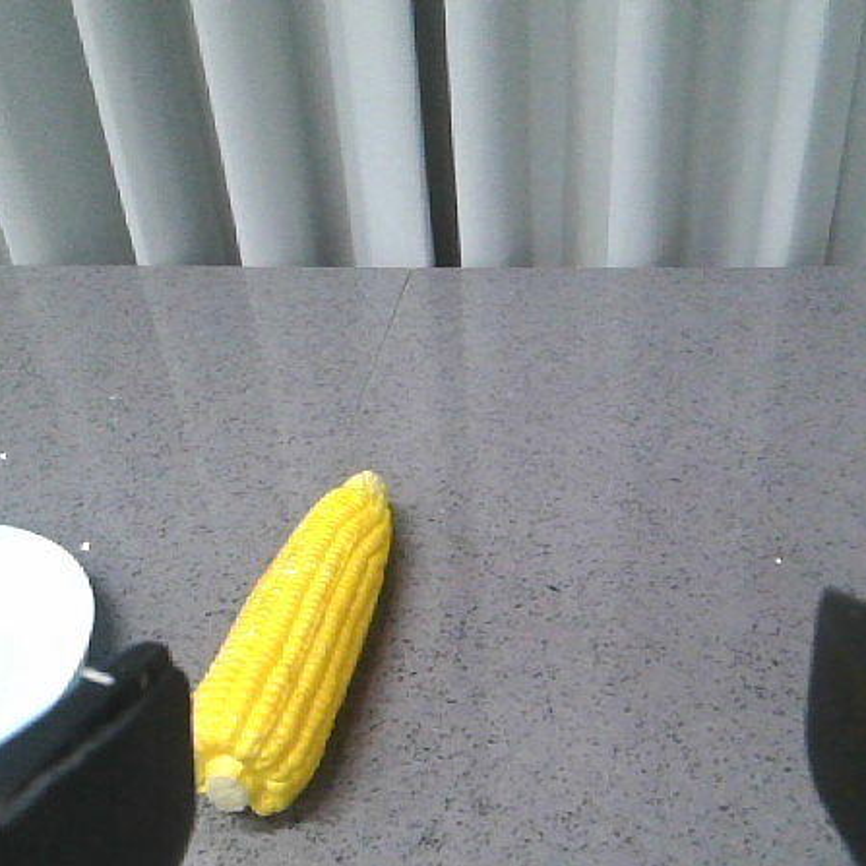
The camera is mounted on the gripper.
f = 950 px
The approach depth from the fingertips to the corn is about 18.1 cm.
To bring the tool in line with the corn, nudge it left.
